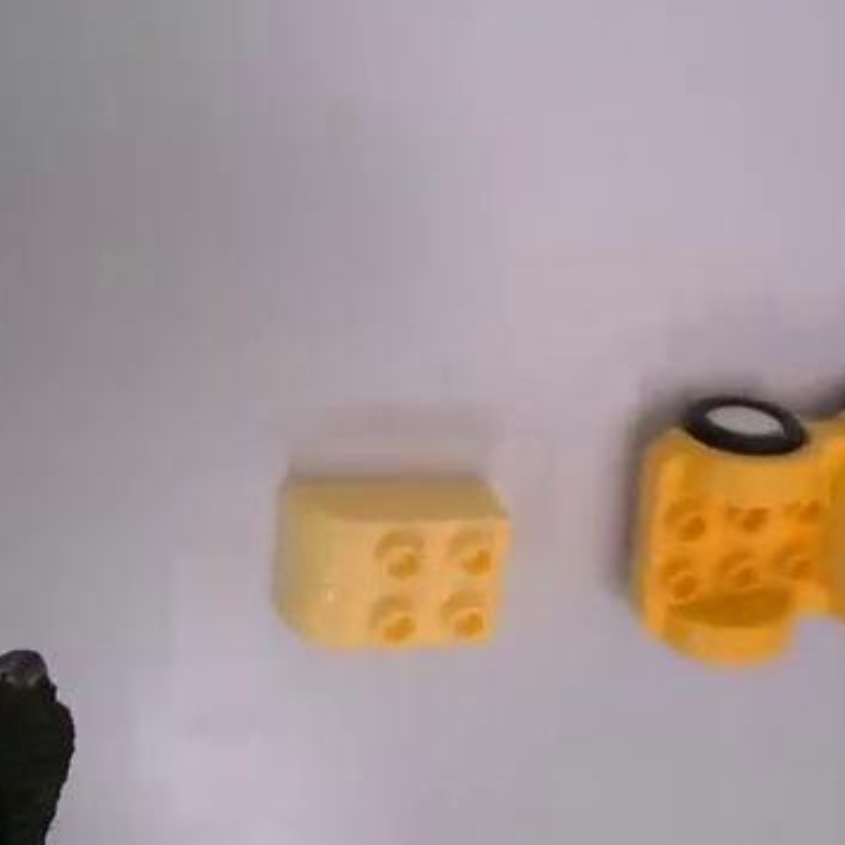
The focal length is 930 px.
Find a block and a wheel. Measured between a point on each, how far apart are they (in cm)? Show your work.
Block: pixel (390, 563), depth ≈ 19.6 cm
Wheel: pixel (732, 423), depth ≈ 21.4 cm
Gap in the image plane ≈ 8.2 cm
Depth gap = 21.4 − 19.6 = 1.8 cm
Total distance = √(gap in the image plane² + depth gap²) = √(8.2² + 1.8²) = 8.4 cm
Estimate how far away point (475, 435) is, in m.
0.22
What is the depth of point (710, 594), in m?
0.23
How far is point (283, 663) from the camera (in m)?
0.22
